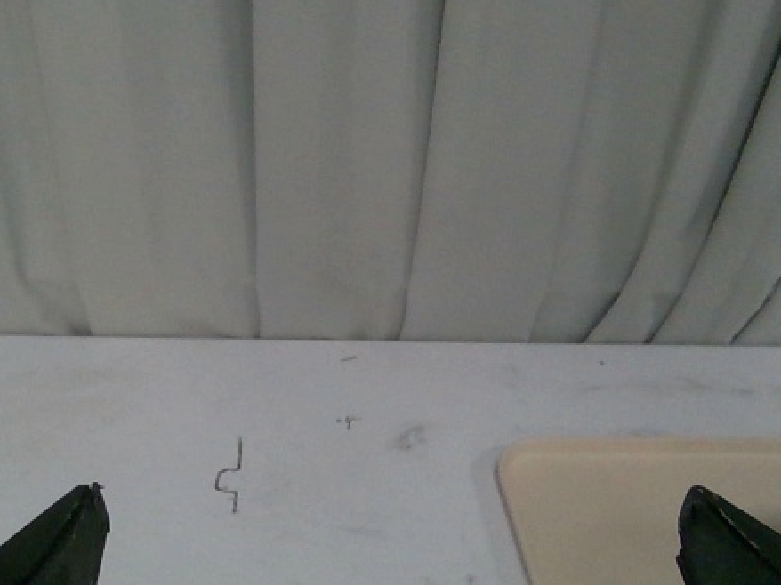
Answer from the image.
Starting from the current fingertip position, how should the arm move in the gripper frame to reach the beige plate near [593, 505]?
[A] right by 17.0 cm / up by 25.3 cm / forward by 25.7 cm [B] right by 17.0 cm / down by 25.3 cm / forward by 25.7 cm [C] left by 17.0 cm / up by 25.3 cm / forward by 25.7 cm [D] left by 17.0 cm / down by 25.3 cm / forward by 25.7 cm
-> B
